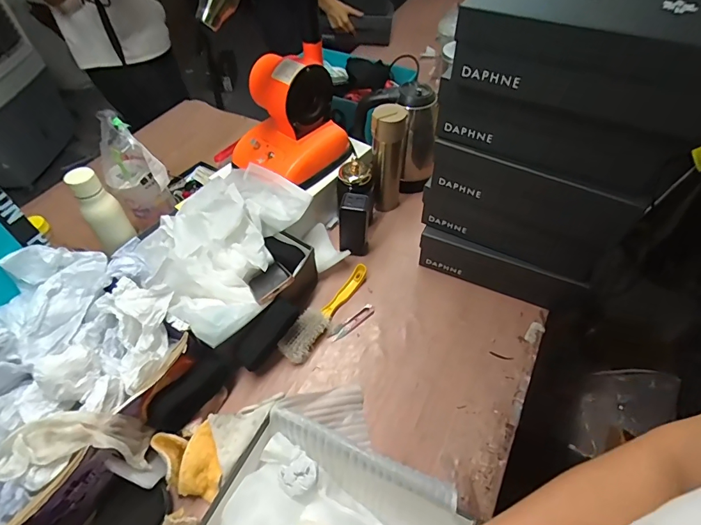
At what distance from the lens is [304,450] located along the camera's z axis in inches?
22.01

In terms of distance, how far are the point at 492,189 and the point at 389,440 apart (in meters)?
0.421

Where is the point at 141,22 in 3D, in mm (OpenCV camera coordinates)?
(-643, -739, 1254)

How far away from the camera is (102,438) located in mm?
499

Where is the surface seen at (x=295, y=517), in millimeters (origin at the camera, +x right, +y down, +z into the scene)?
(-67, 312, 498)

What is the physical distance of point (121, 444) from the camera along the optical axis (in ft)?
1.714

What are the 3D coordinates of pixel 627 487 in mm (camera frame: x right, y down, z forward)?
(211, 172, 312)

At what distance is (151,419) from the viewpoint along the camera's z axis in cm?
59.4

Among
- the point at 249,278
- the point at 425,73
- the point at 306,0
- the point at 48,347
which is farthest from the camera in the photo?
the point at 425,73

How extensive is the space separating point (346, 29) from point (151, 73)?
67.5 cm

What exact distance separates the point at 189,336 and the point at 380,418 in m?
0.323

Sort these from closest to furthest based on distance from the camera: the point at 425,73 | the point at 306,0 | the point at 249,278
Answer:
the point at 306,0 → the point at 249,278 → the point at 425,73

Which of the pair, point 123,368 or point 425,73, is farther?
point 425,73

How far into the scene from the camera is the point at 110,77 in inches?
53.83

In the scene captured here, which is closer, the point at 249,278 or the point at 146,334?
the point at 146,334

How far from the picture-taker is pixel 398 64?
3.476 ft

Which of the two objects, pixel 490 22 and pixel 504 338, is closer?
pixel 490 22

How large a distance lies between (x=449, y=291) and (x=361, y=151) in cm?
36.5

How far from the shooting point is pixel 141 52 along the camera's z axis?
130.7 cm

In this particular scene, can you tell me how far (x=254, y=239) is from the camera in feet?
2.568

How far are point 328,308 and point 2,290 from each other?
50.3 cm

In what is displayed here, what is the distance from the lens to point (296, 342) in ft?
2.322

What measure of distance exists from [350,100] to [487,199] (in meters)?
0.477
